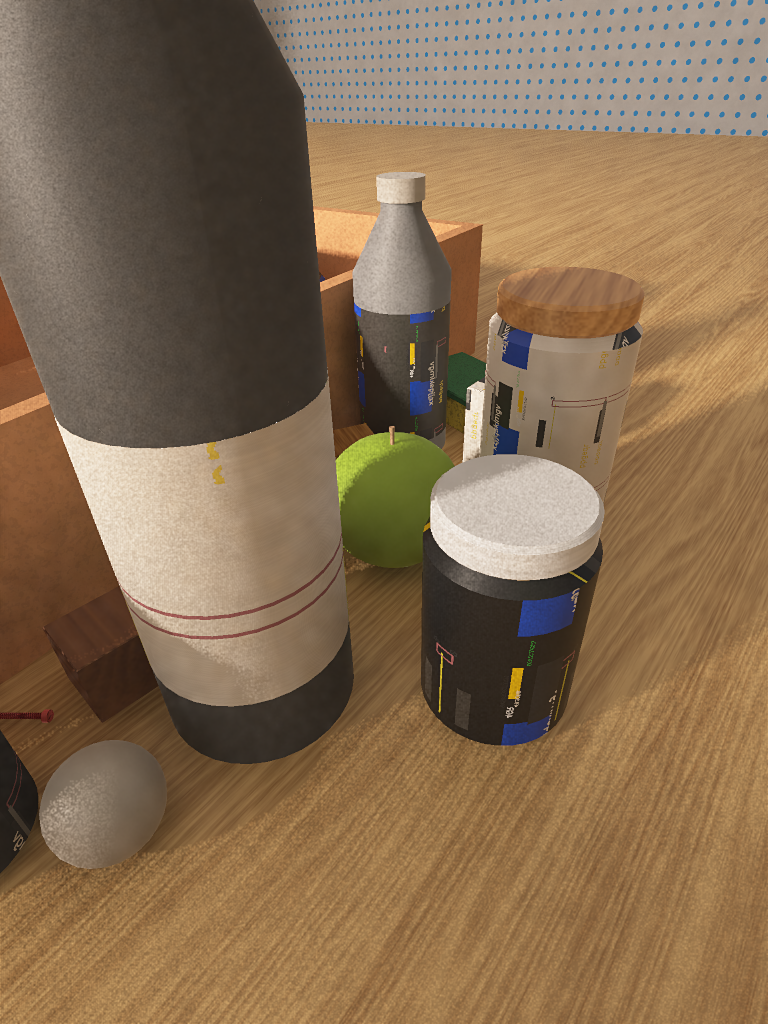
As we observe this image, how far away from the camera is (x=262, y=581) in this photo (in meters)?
0.204

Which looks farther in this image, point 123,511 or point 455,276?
point 455,276

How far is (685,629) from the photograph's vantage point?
1.029 feet

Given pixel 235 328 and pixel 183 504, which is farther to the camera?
pixel 183 504

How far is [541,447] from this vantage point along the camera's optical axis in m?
0.313

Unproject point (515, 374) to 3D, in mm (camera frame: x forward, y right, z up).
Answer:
(300, 65, 68)

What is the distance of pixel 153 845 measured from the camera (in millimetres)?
233

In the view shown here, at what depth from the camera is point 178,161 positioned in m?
0.131

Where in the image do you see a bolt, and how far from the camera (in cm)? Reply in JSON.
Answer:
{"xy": [43, 716], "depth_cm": 27.5}

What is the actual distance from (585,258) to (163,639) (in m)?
0.881

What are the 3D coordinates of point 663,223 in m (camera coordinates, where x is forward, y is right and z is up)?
(1.070, 0.491, 0.506)

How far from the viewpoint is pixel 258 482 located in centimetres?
18.3

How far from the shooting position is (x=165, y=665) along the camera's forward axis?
23.1 cm

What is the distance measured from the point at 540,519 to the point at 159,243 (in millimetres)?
142

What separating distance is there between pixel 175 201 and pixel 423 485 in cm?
19.9

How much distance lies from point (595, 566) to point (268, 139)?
6.53 inches

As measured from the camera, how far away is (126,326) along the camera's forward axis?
0.484 ft

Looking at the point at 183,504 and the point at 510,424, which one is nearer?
the point at 183,504
